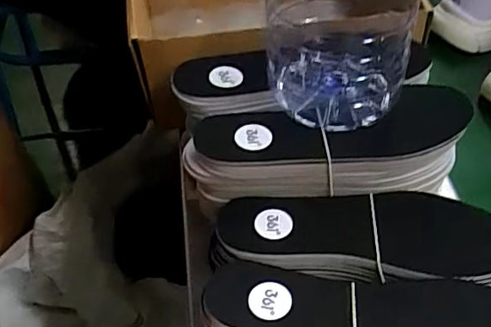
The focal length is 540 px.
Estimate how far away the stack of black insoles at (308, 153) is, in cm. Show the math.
Endpoints: (182, 155), (462, 135)
Physical size ≈ 21.3 cm
Apparent size = √((462 - 182)² + (155 - 135)²) = 281 px
Distance from the camera = focal length · physical size / apparent size = 540 · 21.3 / 281 = 40.9 cm
